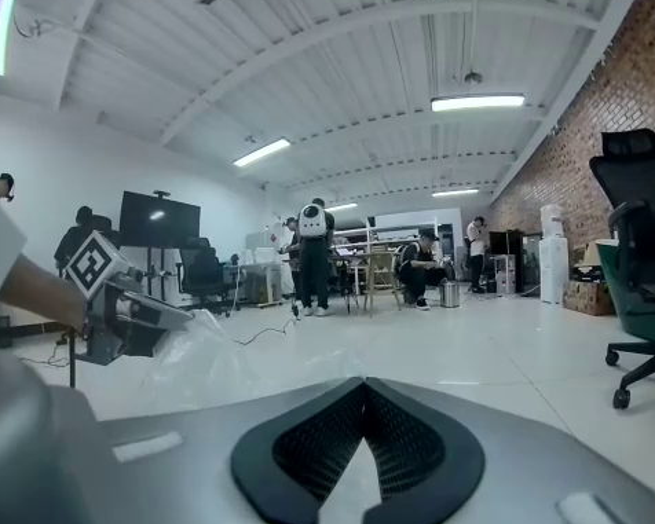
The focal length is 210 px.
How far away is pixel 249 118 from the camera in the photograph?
9.558 ft

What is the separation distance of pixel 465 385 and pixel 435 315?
143.3 centimetres

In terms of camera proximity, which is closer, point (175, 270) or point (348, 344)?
point (348, 344)

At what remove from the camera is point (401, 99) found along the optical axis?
245.7 cm

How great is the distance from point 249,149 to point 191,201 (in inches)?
55.14

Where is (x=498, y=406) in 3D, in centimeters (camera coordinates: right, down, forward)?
(52.5, 45.7, 42.3)

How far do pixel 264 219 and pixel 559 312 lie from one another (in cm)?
555.4

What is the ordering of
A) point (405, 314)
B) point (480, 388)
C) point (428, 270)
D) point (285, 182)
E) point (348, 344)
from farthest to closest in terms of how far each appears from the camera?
point (285, 182) → point (428, 270) → point (405, 314) → point (348, 344) → point (480, 388)

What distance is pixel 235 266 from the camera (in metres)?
3.679

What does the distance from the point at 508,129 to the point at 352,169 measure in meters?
3.248

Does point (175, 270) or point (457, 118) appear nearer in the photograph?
point (457, 118)

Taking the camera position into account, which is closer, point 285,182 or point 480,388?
point 480,388

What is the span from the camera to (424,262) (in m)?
2.605

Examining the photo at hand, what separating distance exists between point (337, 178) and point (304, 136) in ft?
5.165

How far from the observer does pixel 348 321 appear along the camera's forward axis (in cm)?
206.0

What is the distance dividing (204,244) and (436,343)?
3.299m

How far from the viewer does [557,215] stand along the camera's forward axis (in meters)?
1.606

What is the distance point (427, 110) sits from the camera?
256.3 centimetres

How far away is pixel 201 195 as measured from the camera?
146.20 inches

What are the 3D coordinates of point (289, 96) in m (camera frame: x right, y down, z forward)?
(-0.598, -2.266, 2.537)

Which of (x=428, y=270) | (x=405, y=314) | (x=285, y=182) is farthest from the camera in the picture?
(x=285, y=182)

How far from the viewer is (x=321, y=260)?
2521 millimetres

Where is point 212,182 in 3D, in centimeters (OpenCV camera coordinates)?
(-230.0, -158.3, 392.4)
